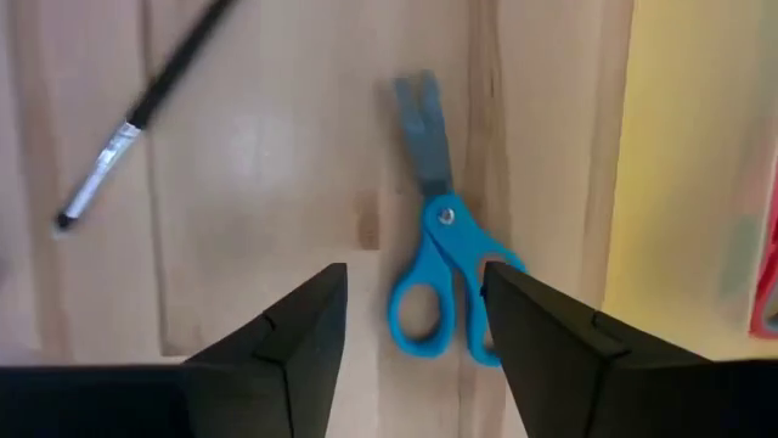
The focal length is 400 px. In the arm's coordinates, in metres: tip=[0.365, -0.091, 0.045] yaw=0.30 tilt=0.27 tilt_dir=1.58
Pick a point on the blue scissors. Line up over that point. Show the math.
Blue scissors: at (457, 245)
Going straight down, the gripper lands at: (402, 249)
Offset right in the picture ≈ 0.022 m
Offset up in the picture ≈ 0.003 m
Picture right, in the arm's axes = (cos(yaw), sin(yaw)) = (cos(0.30), sin(0.30)) = (0.955, 0.296)
Picture up, in the arm's axes = (-sin(yaw), cos(yaw)) = (-0.296, 0.955)
Move = offset right · picture right + offset up · picture up = 0.022 · (0.955, 0.296) + 0.003 · (-0.296, 0.955) = (0.020, 0.009) m
New position = tip + move = (0.365, -0.091) + (0.020, 0.009) = (0.385, -0.082) m
Distance to move = √(0.020² + 0.009²) = 0.022 m
Lined up already (within 0.02 m)? 0.022 ≥ 0.02, so no
